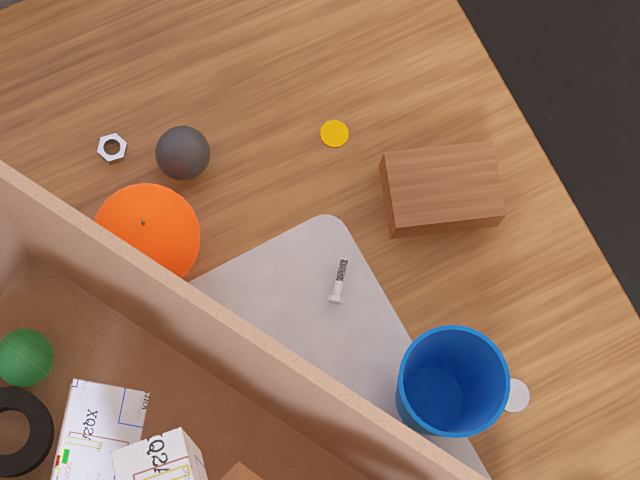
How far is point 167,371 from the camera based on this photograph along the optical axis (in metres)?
0.87

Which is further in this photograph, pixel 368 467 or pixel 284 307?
pixel 284 307

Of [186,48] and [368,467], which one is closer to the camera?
[368,467]

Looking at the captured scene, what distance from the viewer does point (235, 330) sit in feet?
2.17

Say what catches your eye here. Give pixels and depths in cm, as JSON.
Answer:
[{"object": "cup", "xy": [452, 383], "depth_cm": 88.2}, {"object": "ball", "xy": [25, 357], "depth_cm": 82.5}]

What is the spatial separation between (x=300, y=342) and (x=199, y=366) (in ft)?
0.24

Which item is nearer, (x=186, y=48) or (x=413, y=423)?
(x=413, y=423)

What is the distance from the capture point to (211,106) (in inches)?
36.44

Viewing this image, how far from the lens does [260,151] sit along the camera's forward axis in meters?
0.92

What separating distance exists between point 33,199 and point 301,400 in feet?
0.65

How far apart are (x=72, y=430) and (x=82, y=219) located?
0.12 m

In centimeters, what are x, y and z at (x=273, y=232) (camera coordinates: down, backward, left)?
(-0.5, -90.5, 3.4)

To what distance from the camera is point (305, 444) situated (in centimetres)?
86.4

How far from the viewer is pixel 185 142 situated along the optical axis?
875 millimetres

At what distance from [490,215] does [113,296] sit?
27.4 centimetres

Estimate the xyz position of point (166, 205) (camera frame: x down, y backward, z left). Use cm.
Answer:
(-2.3, -83.7, 10.4)

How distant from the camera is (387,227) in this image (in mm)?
913

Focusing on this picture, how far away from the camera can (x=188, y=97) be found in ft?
3.04
